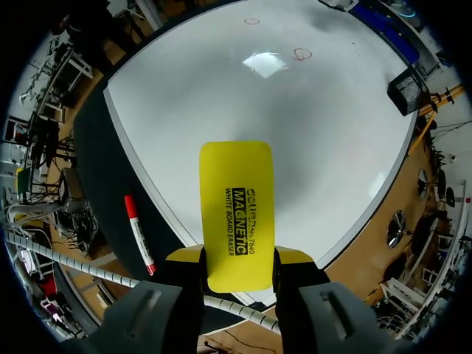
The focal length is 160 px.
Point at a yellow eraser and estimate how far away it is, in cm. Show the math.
Position in the image: (237, 171)
Edge pixels: (202, 217), (273, 215)
Size in the image = √((273 - 202)² + (217 - 215)²) = 71 px
Physical size ≈ 4.3 cm
Depth = focal length · physical size / size in the image = 160 · 4.3 / 71 = 9.7 cm
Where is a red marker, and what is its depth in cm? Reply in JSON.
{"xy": [141, 243], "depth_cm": 19.4}
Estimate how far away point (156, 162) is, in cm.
20.3
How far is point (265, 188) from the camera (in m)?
0.095
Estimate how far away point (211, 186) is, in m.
0.092
